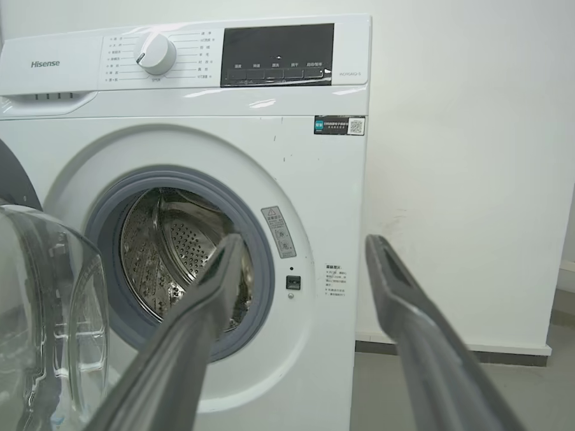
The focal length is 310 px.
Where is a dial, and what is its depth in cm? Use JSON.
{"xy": [155, 53], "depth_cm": 42.8}
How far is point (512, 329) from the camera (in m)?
1.009
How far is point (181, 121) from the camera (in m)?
0.449
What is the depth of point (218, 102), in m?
0.438
